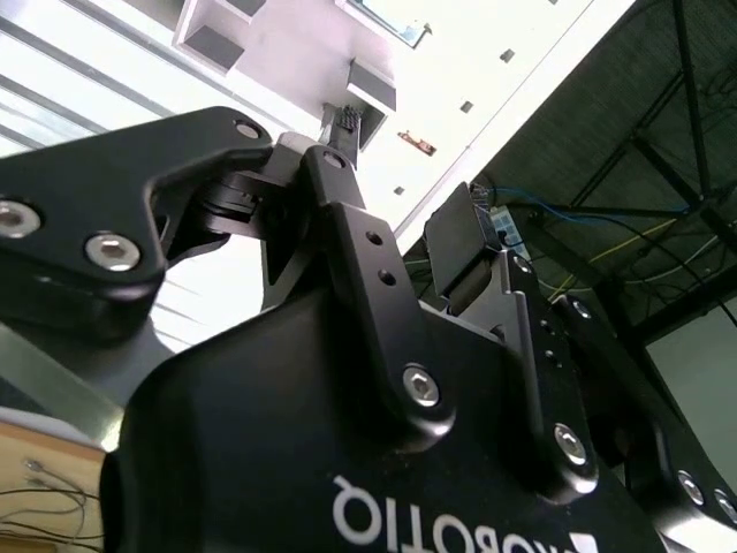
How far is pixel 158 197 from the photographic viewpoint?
0.082 metres

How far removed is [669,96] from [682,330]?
23.08 inches

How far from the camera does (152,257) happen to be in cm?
6.8

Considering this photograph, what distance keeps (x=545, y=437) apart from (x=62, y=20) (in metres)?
0.349

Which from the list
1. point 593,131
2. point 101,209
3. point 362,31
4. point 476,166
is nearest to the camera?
point 101,209

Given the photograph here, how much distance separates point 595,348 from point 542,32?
0.245 metres

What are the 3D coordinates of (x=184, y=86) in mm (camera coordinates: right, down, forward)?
(-122, -127, 305)

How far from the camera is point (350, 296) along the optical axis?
8.1 centimetres

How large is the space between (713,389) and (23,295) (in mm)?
1353

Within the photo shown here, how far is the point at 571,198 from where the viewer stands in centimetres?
127.0

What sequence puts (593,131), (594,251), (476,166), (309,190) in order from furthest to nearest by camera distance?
(594,251)
(593,131)
(476,166)
(309,190)

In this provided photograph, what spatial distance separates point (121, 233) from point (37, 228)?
0.41 inches

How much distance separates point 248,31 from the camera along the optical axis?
279mm

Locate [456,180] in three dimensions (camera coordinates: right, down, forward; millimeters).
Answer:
(69, -72, 347)

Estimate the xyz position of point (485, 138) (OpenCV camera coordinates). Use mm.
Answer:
(85, -97, 325)

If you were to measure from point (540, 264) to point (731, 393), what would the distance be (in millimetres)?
583

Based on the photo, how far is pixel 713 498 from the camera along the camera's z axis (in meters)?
0.091

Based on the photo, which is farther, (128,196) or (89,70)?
(89,70)

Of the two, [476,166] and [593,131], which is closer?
[476,166]

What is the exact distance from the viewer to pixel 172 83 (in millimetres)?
304

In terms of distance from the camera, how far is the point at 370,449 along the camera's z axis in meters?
0.066

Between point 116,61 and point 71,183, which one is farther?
point 116,61

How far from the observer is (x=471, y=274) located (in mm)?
137
